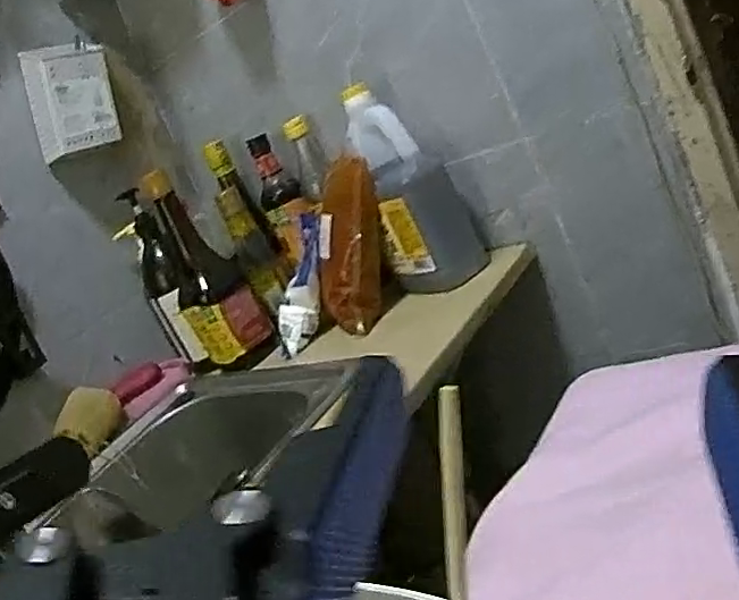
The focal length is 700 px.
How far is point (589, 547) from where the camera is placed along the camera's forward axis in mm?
341

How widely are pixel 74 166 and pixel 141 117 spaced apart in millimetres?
149

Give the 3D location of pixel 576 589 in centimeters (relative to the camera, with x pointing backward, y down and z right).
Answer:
(-32.1, 14.9, 9.5)

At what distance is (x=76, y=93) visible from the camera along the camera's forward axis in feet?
2.969

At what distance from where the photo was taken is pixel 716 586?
27.5cm

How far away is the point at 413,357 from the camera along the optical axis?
0.683 meters

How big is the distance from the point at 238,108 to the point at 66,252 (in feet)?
1.082

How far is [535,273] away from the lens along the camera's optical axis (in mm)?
843

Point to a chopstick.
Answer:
[452,564]

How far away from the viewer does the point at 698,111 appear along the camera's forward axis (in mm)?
644

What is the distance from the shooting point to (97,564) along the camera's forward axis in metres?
0.090

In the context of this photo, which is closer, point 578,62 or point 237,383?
point 578,62

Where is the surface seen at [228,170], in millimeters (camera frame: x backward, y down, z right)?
(-985, -178, -207)

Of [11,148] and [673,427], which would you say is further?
[11,148]

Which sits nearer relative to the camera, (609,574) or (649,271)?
(609,574)

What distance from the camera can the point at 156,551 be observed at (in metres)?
0.091

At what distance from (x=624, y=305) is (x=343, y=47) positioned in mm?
471
